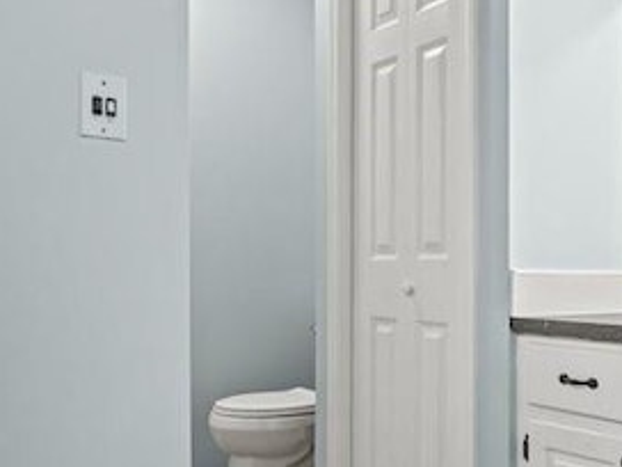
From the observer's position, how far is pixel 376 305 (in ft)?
8.70

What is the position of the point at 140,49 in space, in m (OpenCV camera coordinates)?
(-0.32, -0.36, 1.67)

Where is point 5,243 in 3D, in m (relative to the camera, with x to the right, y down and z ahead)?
(-0.52, 0.02, 1.53)

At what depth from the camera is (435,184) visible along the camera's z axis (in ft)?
7.75

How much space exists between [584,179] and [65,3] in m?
1.36

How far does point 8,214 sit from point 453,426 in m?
1.27

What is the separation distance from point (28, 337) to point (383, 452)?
1.37m

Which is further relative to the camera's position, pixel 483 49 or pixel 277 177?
pixel 277 177

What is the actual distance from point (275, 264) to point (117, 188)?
87.6 inches

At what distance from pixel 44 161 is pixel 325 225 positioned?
1363mm

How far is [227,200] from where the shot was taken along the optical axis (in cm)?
373

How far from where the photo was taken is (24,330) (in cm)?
154

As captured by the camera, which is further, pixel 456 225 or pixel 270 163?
pixel 270 163

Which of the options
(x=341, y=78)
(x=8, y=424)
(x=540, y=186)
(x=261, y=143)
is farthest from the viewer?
(x=261, y=143)

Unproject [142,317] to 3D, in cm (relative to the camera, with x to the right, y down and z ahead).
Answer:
(-32, 16, 165)

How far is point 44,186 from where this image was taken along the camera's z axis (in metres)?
1.57

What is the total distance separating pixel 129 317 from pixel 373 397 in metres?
1.21

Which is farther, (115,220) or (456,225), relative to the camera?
(456,225)

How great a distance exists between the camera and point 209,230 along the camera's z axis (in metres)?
3.68

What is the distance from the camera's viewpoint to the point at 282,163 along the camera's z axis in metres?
3.89

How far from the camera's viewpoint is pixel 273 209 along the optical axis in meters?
3.84

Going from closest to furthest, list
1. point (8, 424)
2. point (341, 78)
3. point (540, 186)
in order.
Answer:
1. point (8, 424)
2. point (540, 186)
3. point (341, 78)

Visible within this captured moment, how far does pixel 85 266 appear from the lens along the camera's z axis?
160cm
